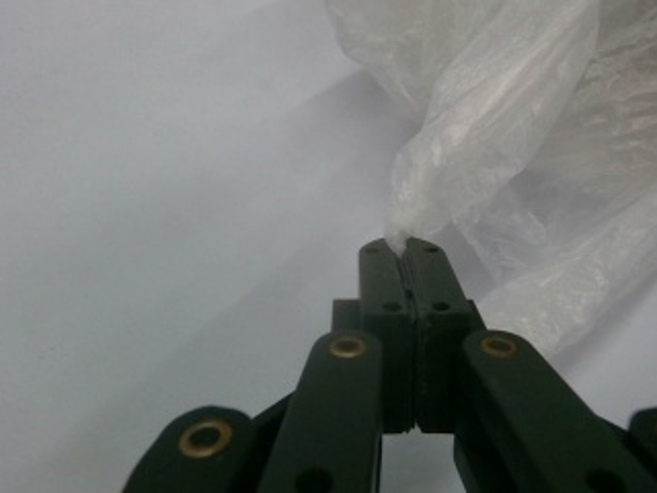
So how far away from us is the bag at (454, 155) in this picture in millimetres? 106 millimeters
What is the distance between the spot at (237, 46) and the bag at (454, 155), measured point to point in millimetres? 145 millimeters
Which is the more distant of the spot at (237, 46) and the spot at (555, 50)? The spot at (237, 46)
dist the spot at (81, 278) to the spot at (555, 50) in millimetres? 149 millimeters
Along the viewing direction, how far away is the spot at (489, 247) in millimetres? 144 millimeters
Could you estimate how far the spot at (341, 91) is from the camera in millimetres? 195 millimeters
